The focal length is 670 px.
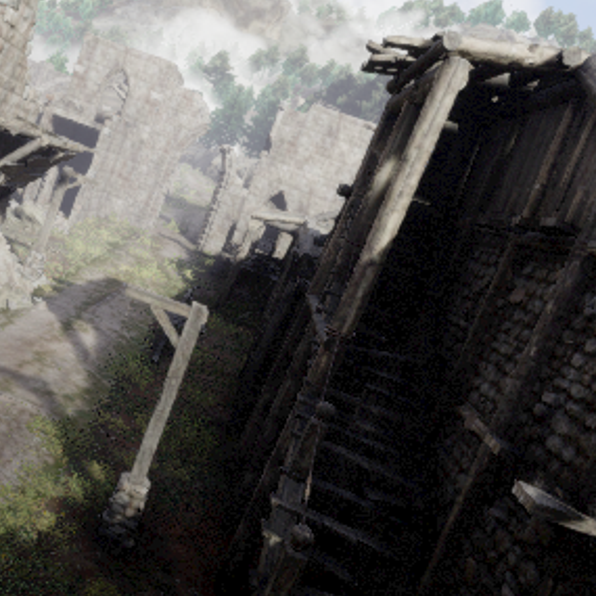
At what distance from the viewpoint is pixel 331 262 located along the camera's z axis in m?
16.4

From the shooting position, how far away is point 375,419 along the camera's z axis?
15854mm

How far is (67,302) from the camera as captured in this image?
952 inches

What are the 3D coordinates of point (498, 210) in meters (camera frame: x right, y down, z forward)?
(3.63, -1.73, 13.47)

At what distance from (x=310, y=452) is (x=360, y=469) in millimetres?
4478

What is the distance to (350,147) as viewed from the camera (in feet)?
138

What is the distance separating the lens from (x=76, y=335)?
70.3ft

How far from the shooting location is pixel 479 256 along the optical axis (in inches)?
532

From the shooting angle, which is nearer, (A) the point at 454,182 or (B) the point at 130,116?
(A) the point at 454,182

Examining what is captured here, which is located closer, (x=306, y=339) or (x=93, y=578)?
(x=93, y=578)

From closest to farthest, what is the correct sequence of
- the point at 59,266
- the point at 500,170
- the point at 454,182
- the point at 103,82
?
the point at 500,170 → the point at 454,182 → the point at 59,266 → the point at 103,82

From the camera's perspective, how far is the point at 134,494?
1251 cm

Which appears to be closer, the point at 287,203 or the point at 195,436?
the point at 195,436

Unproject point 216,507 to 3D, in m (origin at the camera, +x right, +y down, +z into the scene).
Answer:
(-1.99, 4.71, 15.70)

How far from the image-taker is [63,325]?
2181 centimetres

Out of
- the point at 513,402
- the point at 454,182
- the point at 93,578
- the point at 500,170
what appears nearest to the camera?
the point at 513,402

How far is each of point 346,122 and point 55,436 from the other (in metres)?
31.3

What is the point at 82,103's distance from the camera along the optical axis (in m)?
40.0

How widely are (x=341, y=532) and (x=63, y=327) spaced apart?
1423cm

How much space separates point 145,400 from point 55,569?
840 cm

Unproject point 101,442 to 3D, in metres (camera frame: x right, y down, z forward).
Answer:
(-4.78, 3.43, 15.83)

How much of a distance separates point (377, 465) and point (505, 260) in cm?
397

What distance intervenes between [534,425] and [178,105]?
3611 cm
